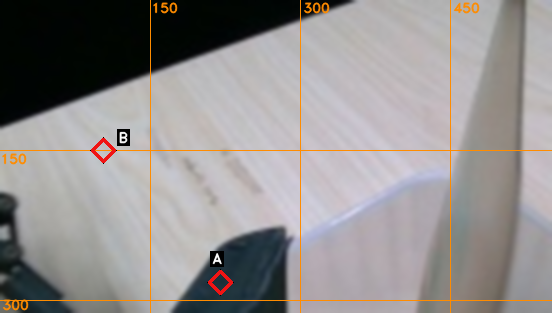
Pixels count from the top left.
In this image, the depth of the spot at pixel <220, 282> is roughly 8 centimeters.
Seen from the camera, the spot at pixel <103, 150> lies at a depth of 44 centimeters.
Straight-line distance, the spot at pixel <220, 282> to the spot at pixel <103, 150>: 38 centimeters.
